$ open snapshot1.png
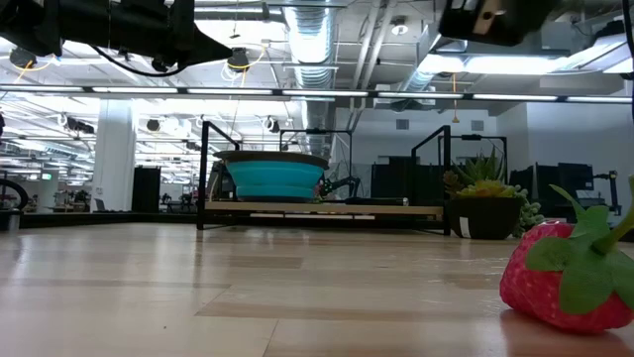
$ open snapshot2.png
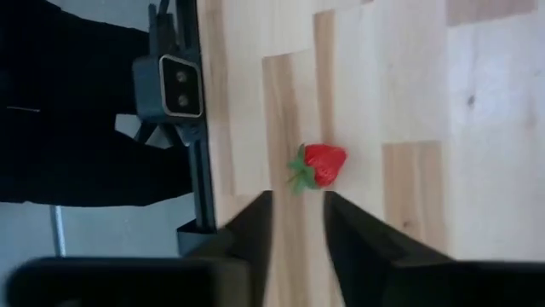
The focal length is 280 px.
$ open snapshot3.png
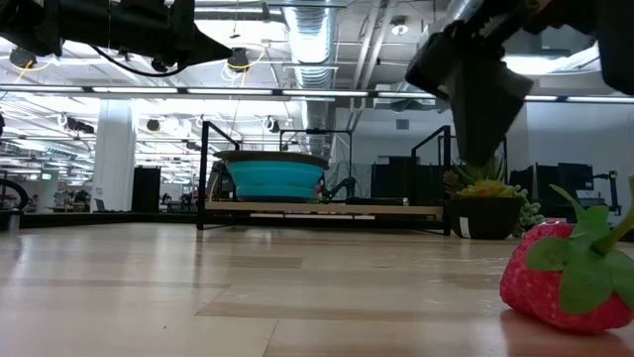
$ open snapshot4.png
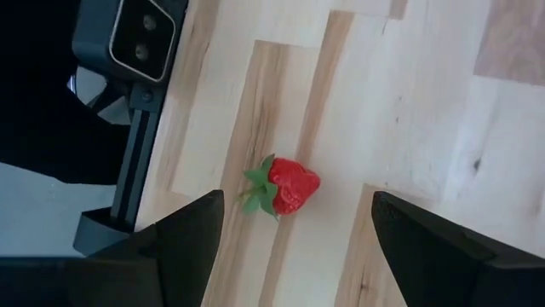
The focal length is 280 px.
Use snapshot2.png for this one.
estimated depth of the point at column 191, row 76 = 22.0 cm
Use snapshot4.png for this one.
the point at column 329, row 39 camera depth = 17.2 cm
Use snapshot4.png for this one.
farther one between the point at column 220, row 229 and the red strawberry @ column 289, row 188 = The red strawberry @ column 289, row 188
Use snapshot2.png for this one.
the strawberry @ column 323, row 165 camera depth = 18.7 cm
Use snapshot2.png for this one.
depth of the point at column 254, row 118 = 22.9 cm
